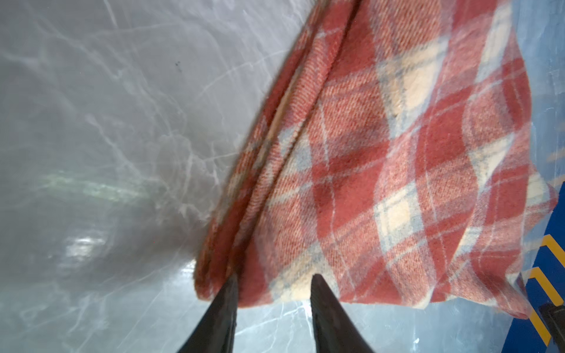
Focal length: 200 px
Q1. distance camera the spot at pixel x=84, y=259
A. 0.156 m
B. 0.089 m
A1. B

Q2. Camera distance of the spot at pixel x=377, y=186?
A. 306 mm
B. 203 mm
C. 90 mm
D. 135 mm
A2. D

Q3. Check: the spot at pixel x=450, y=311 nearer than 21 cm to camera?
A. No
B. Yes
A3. A

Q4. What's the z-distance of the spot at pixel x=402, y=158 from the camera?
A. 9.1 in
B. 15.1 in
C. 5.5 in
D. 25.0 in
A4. C

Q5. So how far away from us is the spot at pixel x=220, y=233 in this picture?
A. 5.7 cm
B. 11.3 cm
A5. B

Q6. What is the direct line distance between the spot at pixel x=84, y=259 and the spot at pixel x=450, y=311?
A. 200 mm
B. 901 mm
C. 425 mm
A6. C

